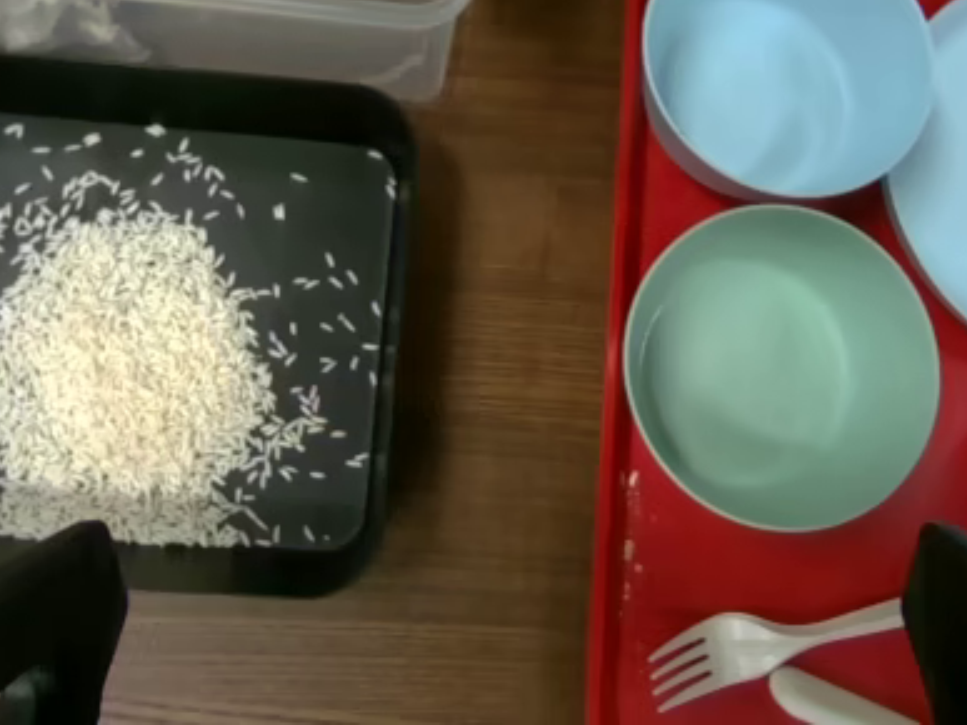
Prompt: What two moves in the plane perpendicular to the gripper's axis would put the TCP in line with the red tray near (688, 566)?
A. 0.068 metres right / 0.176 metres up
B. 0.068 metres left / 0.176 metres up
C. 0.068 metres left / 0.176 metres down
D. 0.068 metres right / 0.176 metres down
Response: D. 0.068 metres right / 0.176 metres down

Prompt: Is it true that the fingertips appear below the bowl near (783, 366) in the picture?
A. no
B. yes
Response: B. yes

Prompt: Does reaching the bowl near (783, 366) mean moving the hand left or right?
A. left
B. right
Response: B. right

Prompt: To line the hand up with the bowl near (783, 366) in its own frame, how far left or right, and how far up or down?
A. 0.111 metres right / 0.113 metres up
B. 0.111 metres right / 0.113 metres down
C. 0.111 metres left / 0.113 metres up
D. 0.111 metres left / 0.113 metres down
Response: B. 0.111 metres right / 0.113 metres down

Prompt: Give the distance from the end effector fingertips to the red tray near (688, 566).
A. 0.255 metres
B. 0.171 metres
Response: A. 0.255 metres

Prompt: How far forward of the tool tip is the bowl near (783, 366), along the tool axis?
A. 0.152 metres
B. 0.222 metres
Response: B. 0.222 metres

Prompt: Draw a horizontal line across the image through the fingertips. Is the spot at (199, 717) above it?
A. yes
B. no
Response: B. no

